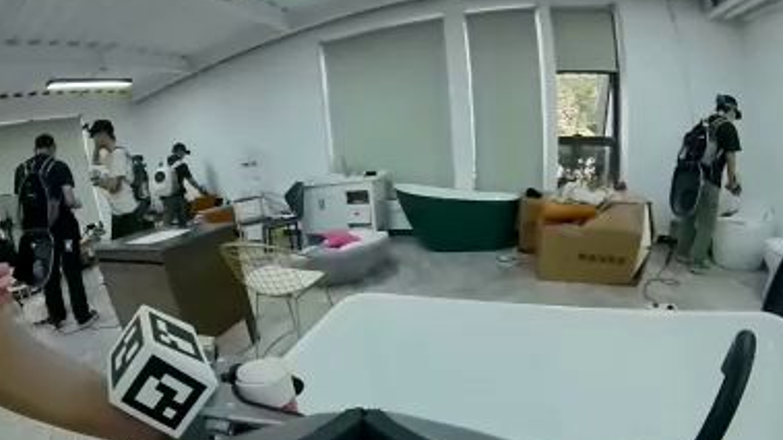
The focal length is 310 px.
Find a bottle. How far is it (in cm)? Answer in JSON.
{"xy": [263, 385], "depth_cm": 27.7}
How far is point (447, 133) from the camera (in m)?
3.221
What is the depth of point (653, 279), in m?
1.888
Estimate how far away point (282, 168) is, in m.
3.963
